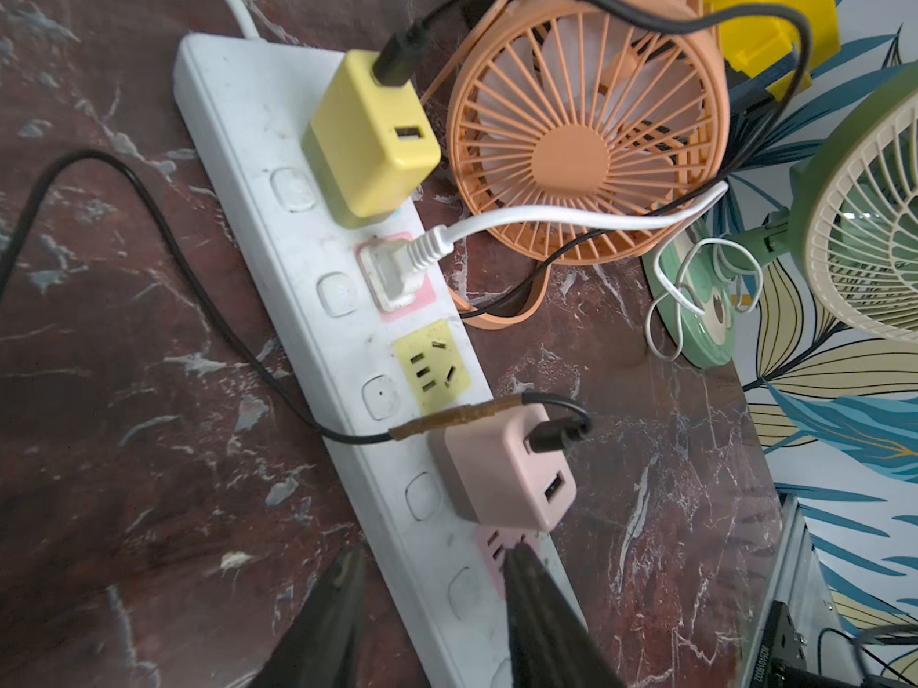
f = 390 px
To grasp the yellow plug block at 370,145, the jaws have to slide left.
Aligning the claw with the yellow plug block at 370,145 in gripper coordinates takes 2 centimeters left and 8 centimeters up.
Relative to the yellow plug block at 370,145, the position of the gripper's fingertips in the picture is lower.
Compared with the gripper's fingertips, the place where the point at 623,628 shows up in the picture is lower.
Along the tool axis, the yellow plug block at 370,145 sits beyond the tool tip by 8 centimeters.
